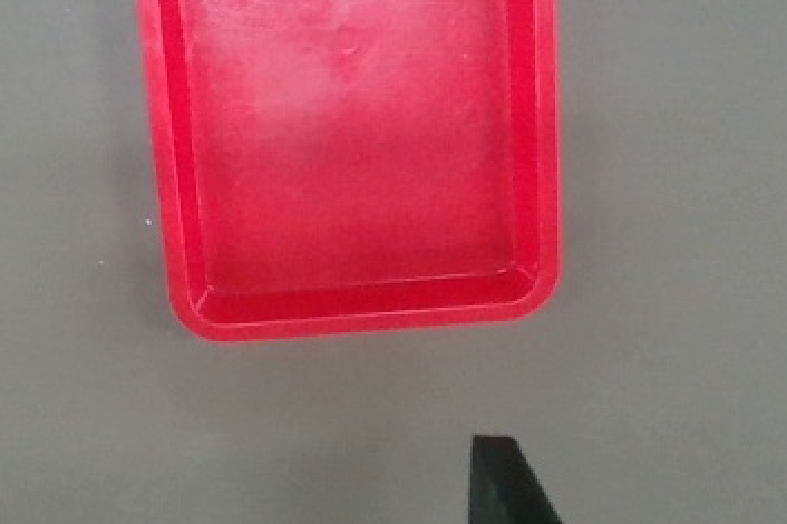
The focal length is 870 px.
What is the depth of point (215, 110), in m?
0.588
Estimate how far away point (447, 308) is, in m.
0.585
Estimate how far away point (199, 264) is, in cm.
59.7
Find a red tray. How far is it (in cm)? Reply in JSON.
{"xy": [342, 68], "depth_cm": 58.3}
